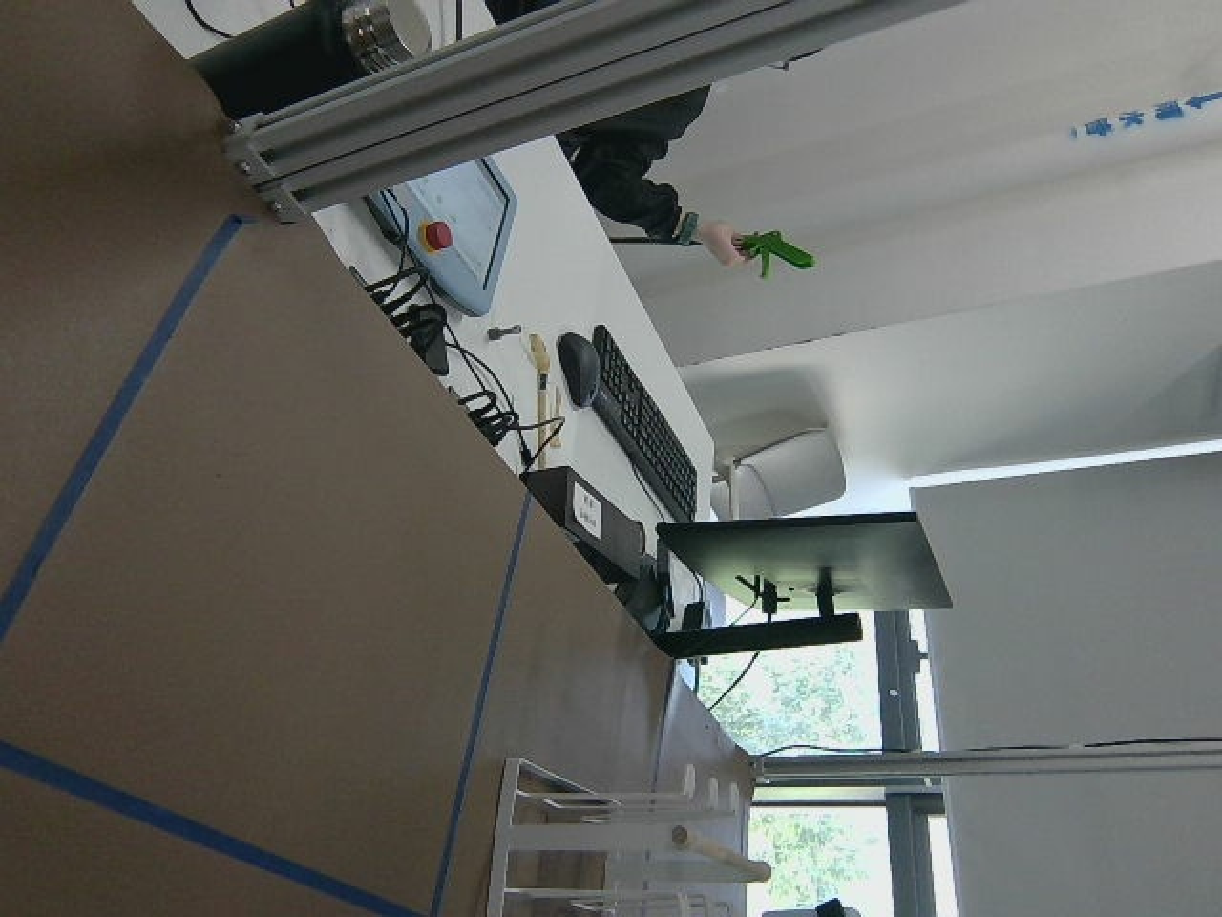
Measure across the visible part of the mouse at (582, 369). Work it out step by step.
Physical size ≈ 10.1 cm
Edge pixels: (571, 333), (592, 401)
Size in pixels = √((592 − 571)² + (401 − 333)²) = 71 px
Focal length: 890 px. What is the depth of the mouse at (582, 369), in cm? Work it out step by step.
Distance = focal length × physical size ÷ size in pixels = 890 × 10.1 ÷ 71 = 126.6 cm
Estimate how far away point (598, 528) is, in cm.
112.4
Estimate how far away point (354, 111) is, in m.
0.54
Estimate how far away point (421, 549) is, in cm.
71.5
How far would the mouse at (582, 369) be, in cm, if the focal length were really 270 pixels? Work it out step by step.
Distance = focal length × physical size ÷ size in pixels = 270 × 10.1 ÷ 71 = 38.4 cm
